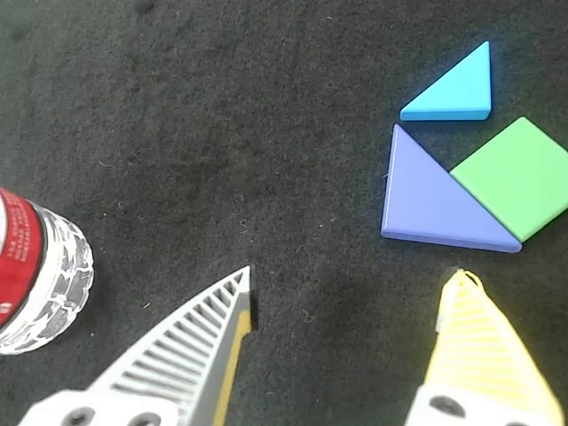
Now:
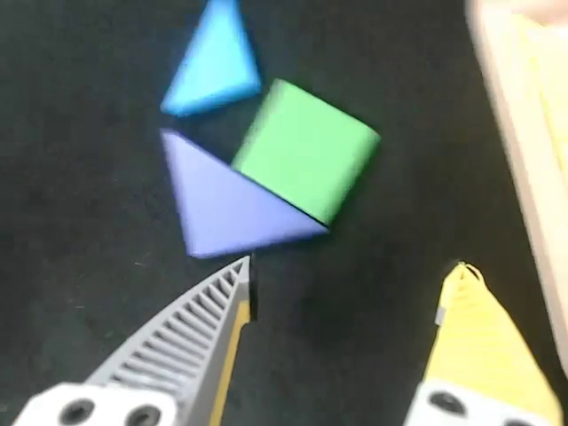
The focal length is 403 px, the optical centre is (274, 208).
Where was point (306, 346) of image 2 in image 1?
hidden
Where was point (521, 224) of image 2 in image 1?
out of view
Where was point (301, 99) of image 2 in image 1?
[529, 131]
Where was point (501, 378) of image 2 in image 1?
on the gripper
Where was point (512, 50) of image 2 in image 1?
out of view
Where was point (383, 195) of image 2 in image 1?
out of view
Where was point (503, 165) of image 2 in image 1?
out of view
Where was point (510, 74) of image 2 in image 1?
out of view
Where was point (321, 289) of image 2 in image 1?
hidden
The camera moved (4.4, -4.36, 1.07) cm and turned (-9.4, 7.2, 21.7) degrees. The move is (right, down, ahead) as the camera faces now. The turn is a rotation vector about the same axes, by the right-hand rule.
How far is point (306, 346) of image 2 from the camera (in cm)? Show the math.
Same point in image 1: hidden, so can't triangulate
Depth ≈ 13.9 cm
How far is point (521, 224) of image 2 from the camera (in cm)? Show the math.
Same point in image 1: out of view, so can't triangulate
Depth ≈ 13.1 cm
